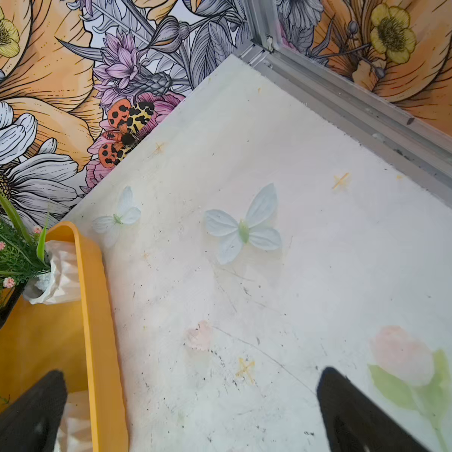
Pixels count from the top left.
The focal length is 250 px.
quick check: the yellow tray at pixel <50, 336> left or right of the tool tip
left

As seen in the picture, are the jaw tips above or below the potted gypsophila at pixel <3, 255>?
below

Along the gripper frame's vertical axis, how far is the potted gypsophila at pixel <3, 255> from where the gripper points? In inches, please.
3.4 inches down

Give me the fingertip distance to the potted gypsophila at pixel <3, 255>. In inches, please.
~13.9 inches

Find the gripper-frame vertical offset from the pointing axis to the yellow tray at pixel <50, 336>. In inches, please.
10.0 inches down

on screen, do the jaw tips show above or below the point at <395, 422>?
above

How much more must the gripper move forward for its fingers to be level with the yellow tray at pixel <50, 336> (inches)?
~10.1 inches

